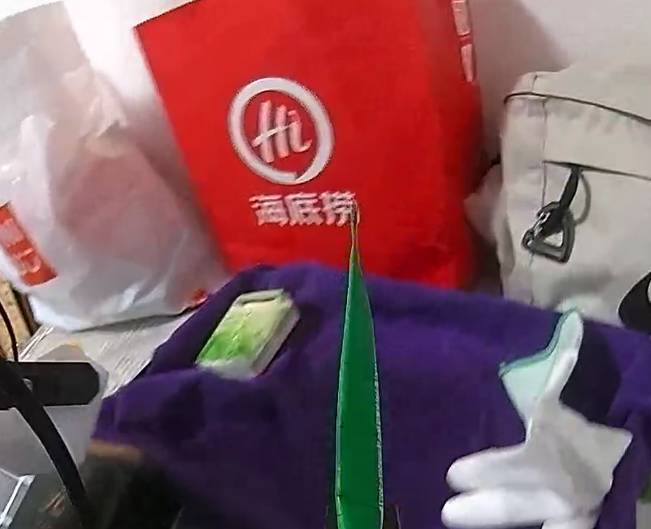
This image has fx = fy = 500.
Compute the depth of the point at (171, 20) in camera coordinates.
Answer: 34.5 cm
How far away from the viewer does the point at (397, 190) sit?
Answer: 34.5 cm
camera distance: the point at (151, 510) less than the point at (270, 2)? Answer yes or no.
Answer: yes
